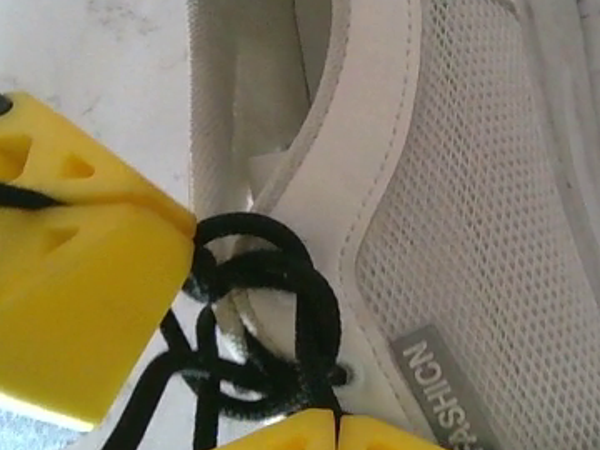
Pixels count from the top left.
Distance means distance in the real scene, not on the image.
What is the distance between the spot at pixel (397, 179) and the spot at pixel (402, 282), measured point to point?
18 mm
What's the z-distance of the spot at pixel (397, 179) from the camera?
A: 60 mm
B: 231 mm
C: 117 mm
C
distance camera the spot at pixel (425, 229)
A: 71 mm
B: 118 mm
B
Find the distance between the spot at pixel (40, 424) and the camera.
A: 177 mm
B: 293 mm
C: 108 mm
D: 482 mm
C
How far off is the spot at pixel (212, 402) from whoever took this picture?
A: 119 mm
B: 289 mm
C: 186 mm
A
